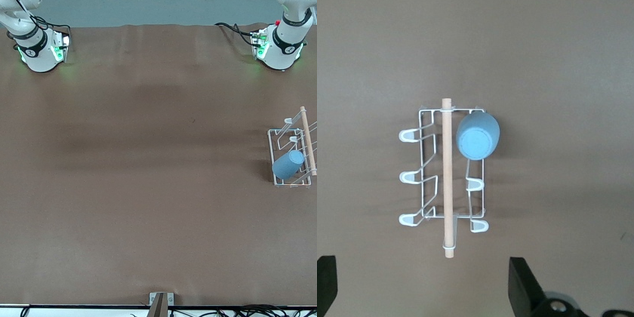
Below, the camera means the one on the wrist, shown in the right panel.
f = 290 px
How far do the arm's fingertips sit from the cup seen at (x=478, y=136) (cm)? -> 30.6cm
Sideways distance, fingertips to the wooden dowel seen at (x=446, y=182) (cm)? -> right 1.8cm
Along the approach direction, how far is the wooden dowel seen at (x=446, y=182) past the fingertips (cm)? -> 28.6cm
